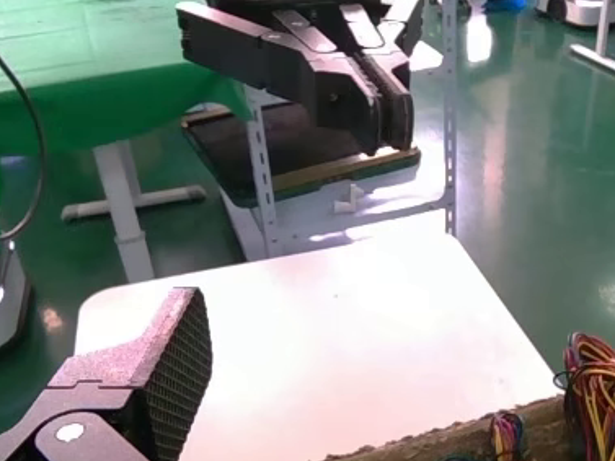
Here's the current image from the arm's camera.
[request] The white tabletop @ (x=318, y=339) nearer to the lens than the point at (x=426, y=114)?
[reply] yes
[request] Find the depth of the point at (x=203, y=246).
[reply] 2.43 meters
[request] please estimate depth for the point at (x=472, y=39)
[reply] 4.30 meters
[request] How far off is the point at (x=214, y=235) from whoever took this picture?
[reply] 2.48 meters
